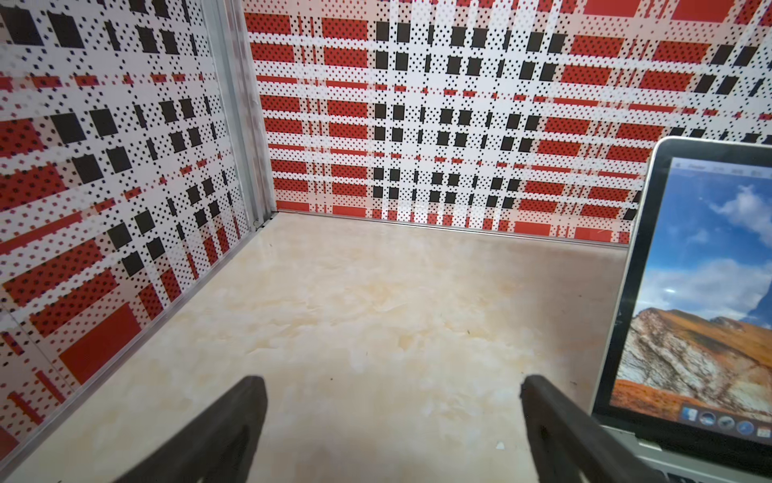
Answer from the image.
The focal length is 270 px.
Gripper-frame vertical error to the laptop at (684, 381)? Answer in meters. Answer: Down: 0.09 m.
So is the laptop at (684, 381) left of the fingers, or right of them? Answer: Right.
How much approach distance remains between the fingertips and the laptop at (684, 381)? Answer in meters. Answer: 0.07 m.
